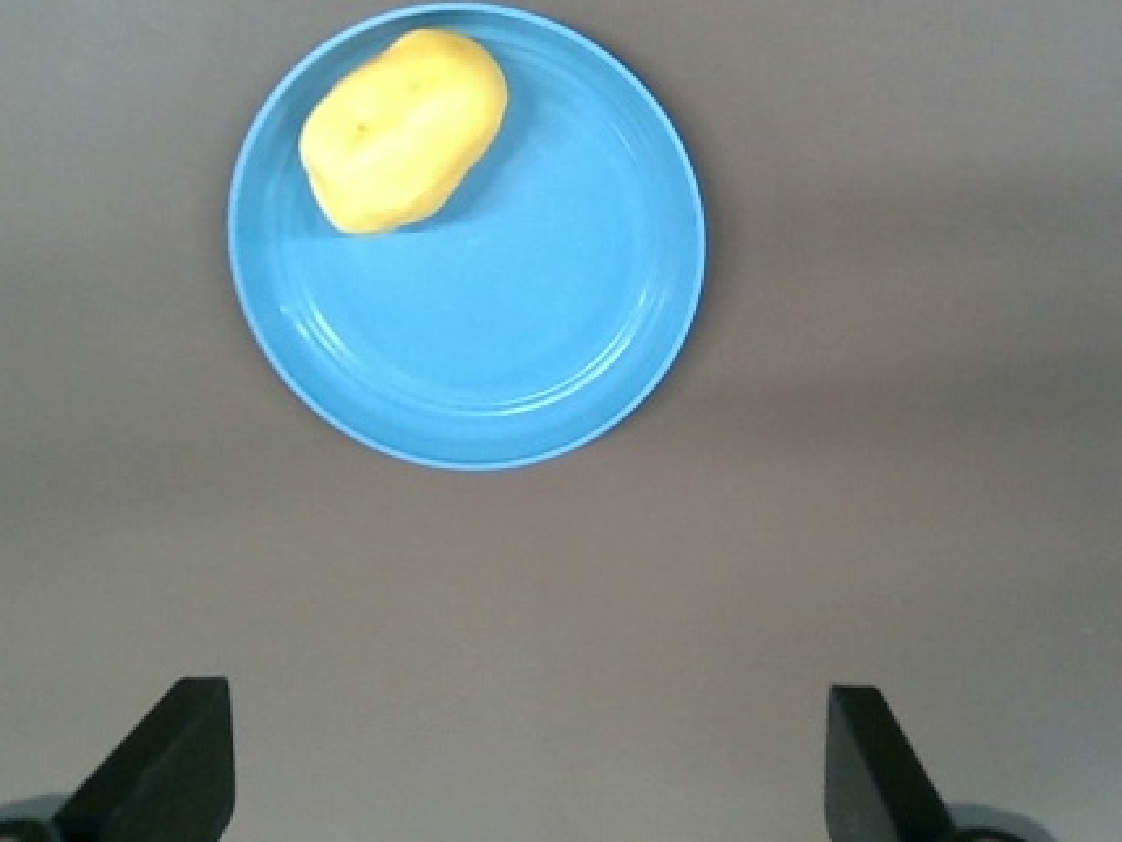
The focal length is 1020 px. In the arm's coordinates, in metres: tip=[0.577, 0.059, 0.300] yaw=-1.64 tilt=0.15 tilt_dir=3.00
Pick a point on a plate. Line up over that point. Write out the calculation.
Plate: at (479, 338)
Going straight down, the gripper lands at: (580, 299)
Error right in the picture ≈ -0.045 m
Error up in the picture ≈ -0.017 m
Picture right, in the arm's axes = (cos(yaw), sin(yaw)) = (cos(-1.64), sin(-1.64)) = (-0.069, -0.998)
Picture up, in the arm's axes = (-sin(yaw), cos(yaw)) = (0.998, -0.069)
Move = error right × picture right + error up × picture up = -0.045 × (-0.069, -0.998) + (-0.017) × (0.998, -0.069) = (-0.014, 0.046) m
Goal = tip + move = (0.577, 0.059) + (-0.014, 0.046) = (0.563, 0.105) m
Distance to move = √((-0.014)² + 0.046²) = 0.048 m
Lined up before the move (within 0.02 m)? 0.048 ≥ 0.02, so no
